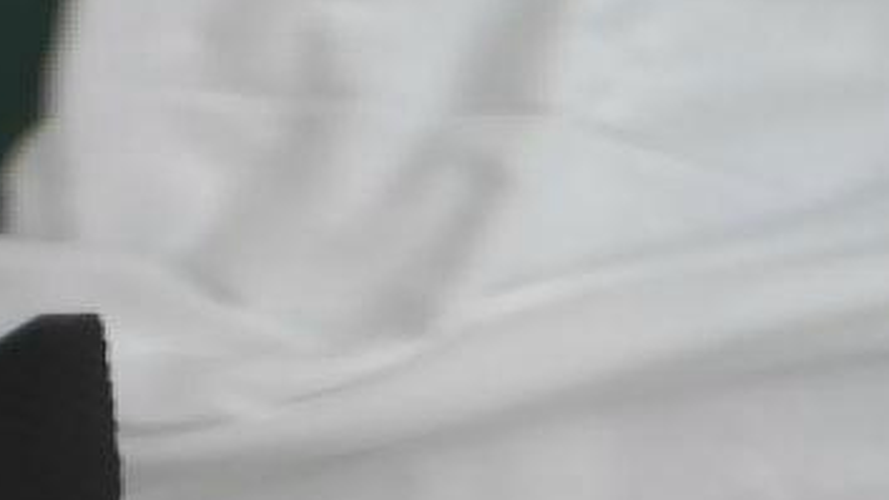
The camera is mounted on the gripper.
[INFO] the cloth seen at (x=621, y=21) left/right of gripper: right
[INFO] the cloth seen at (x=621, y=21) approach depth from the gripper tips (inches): 8.7
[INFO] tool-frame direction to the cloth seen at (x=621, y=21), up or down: down
